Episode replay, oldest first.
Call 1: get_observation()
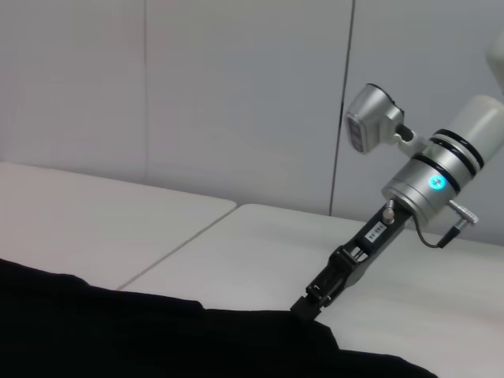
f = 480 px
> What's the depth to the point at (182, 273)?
Approximately 23.1 in.
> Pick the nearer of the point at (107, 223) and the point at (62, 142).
The point at (107, 223).
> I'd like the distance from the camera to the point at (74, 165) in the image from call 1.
Approximately 38.6 in.
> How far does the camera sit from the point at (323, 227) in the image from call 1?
Approximately 30.6 in.
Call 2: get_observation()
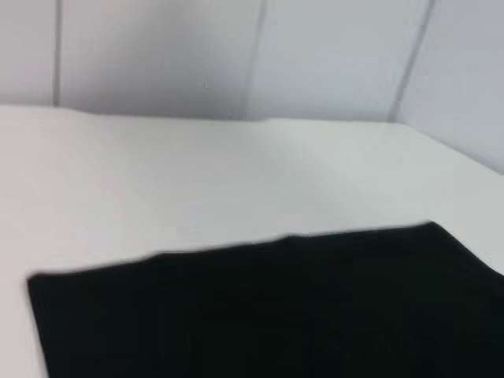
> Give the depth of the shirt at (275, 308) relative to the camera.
Approximately 17.2 in.
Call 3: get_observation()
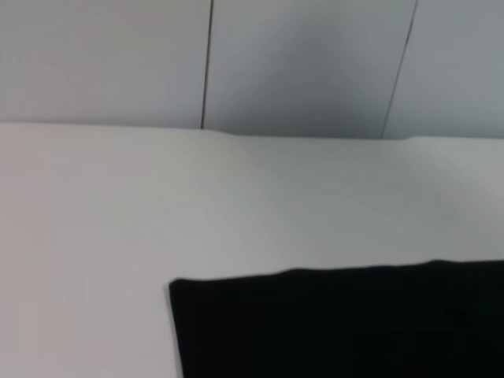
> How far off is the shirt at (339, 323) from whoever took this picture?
Approximately 15.5 in.
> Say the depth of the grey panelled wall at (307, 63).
Approximately 29.4 in.
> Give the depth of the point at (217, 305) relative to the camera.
Approximately 15.5 in.
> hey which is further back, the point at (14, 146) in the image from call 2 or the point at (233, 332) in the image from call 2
The point at (14, 146) in the image from call 2.
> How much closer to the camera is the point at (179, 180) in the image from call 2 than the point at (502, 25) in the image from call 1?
4.0 in.
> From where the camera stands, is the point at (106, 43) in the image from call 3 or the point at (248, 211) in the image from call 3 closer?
The point at (248, 211) in the image from call 3.
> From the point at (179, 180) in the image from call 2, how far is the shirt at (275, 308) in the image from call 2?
Approximately 9.6 in.
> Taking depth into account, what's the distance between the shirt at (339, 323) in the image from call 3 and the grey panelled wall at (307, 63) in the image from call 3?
Approximately 18.4 in.
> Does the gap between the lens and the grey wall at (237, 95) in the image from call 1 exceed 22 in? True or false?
True.
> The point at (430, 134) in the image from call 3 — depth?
Approximately 34.2 in.
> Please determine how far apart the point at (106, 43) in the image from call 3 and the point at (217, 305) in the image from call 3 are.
Approximately 16.8 in.
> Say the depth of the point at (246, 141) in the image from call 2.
Approximately 31.1 in.
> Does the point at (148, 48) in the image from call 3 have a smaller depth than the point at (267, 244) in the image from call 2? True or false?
False.
